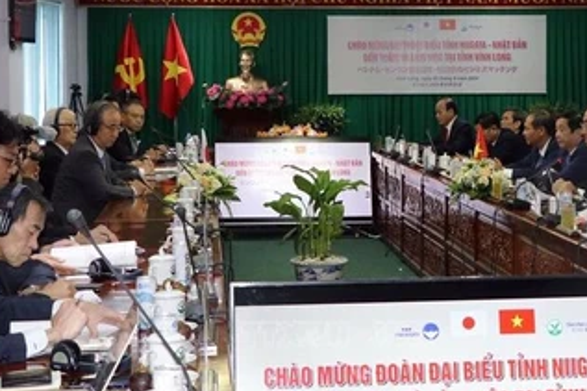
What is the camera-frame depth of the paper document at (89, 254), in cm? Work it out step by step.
Opposite edges: (51, 256), (136, 253)
True size across the view ≈ 28.4 cm
Size in pixels = √((136 - 51)² + (256 - 253)²) = 85 px
Focal length ≈ 1040 px
Distance = focal length · true size / size in pixels = 1040 · 28.4 / 85 = 347.5 cm
